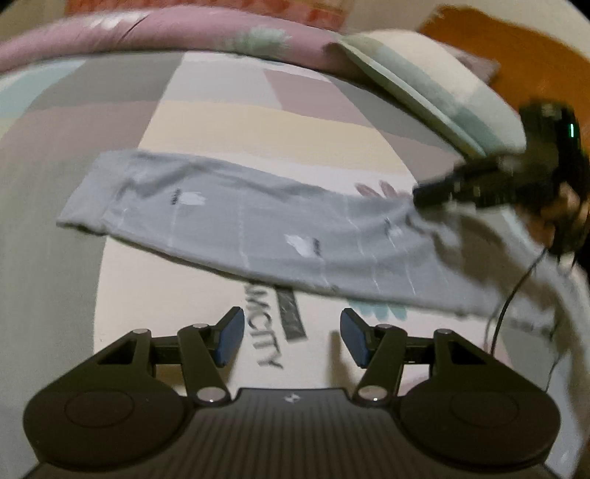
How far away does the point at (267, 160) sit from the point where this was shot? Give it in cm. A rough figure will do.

27

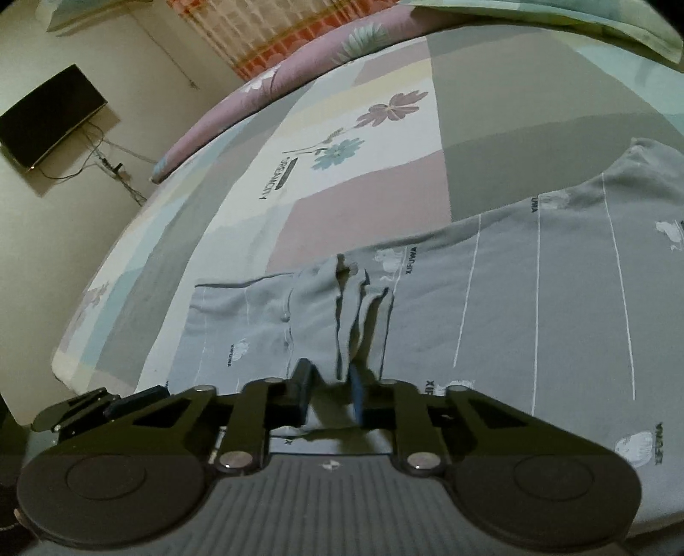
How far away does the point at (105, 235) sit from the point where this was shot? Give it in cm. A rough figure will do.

147

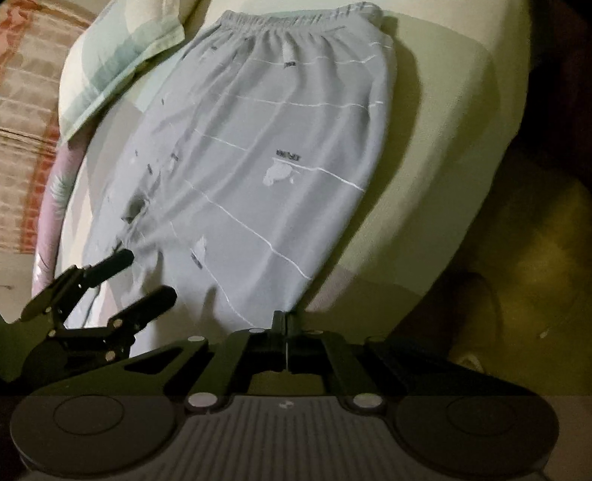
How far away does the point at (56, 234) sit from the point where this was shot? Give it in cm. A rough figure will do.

78

